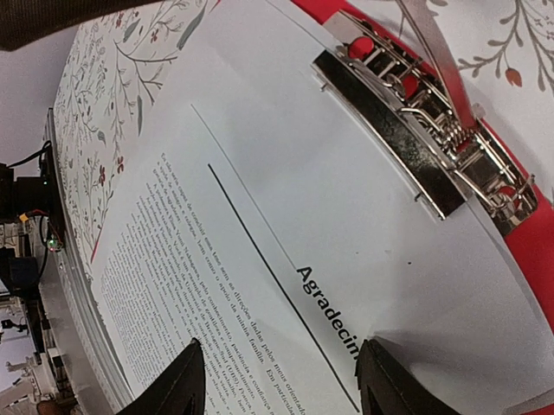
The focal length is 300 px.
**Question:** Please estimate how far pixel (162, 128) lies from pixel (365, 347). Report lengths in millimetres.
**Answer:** 158

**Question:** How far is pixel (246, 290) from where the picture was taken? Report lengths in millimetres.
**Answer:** 127

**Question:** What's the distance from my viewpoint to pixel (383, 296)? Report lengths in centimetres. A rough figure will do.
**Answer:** 9

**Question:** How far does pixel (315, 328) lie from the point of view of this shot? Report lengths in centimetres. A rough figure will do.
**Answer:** 11

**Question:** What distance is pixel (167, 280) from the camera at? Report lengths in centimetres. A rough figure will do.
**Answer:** 17

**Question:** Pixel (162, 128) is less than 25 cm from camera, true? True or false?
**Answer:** true

